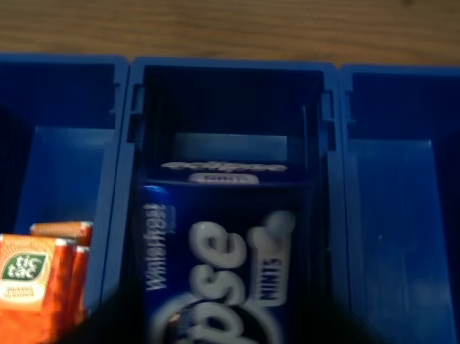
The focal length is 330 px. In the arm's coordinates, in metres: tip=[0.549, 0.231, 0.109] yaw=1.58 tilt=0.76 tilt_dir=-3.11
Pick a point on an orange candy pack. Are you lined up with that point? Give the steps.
Orange candy pack: pixel (25, 317)
Spot straight below the gripper: (225, 275)
Offset right in the picture ≈ -0.100 m
Offset up in the picture ≈ -0.025 m
Picture right, in the arm's axes = (cos(yaw), sin(yaw)) = (cos(1.58), sin(1.58)) = (-0.009, 1.000)
Picture up, in the arm's axes = (-sin(yaw), cos(yaw)) = (-1.000, -0.009)
Move = offset right * picture right + offset up * picture up = -0.100 * (-0.009, 1.000) + (-0.025) * (-1.000, -0.009) = (0.026, -0.100) m
Target = tip + move = (0.549, 0.231) + (0.026, -0.100) = (0.575, 0.131) m
Distance to move = sqrt(0.026^2 + (-0.100)^2) = 0.103 m
Lined up (within 0.02 m)? 0.103 >= 0.02, so no
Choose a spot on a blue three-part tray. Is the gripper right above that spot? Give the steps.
Blue three-part tray: pixel (415, 138)
Spot straight below the gripper: (225, 275)
Offset right in the picture ≈ 0.126 m
Offset up in the picture ≈ 0.090 m
Picture right, in the arm's axes = (cos(yaw), sin(yaw)) = (cos(1.58), sin(1.58)) = (-0.009, 1.000)
Picture up, in the arm's axes = (-sin(yaw), cos(yaw)) = (-1.000, -0.009)
Move = offset right * picture right + offset up * picture up = 0.126 * (-0.009, 1.000) + 0.090 * (-1.000, -0.009) = (-0.091, 0.125) m
Target = tip + move = (0.549, 0.231) + (-0.091, 0.125) = (0.458, 0.356) m
Distance to move = sqrt((-0.091)^2 + 0.125^2) = 0.155 m
Lined up (within 0.02 m)? 0.155 >= 0.02, so no
